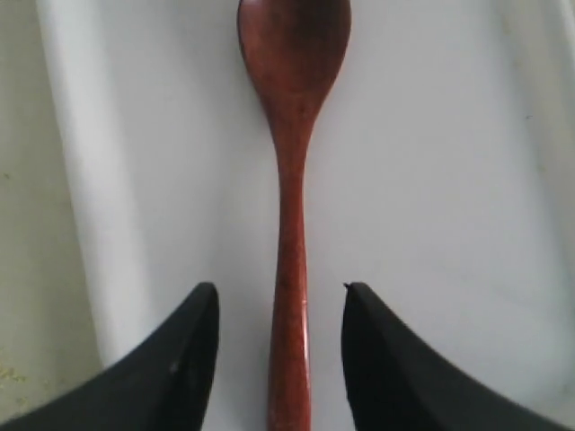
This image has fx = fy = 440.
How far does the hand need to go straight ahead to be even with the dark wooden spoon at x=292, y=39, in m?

About 0.065 meters along the axis.

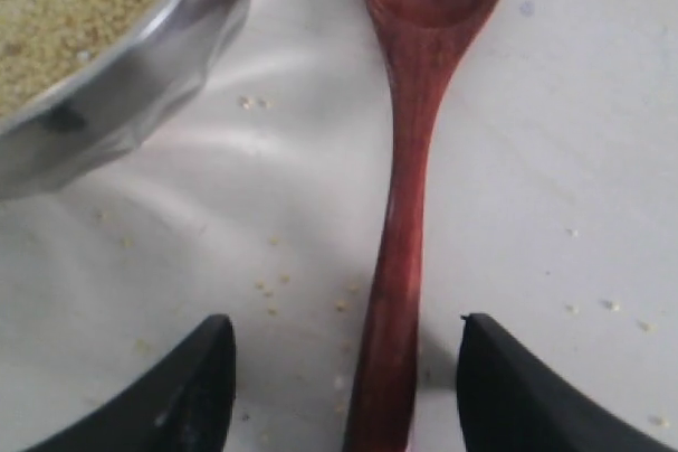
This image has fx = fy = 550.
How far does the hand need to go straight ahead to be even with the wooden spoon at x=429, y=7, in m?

About 0.056 meters along the axis.

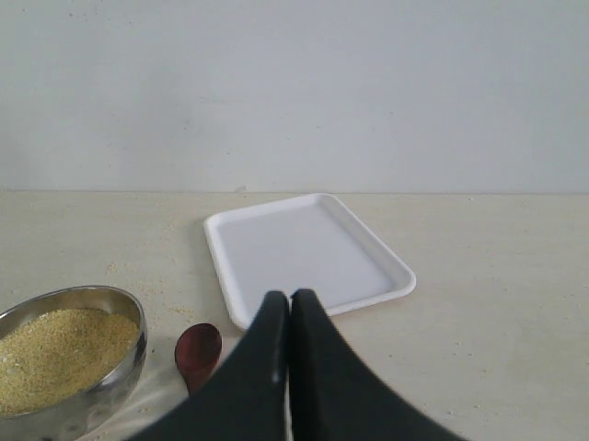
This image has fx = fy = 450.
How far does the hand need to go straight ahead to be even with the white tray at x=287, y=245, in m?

About 0.412 meters along the axis.

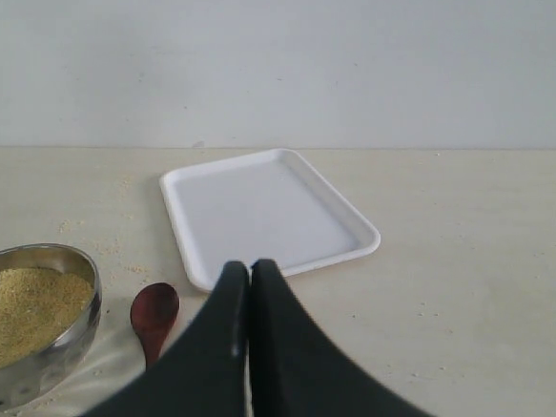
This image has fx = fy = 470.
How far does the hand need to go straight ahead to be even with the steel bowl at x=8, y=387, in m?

About 0.131 meters along the axis.

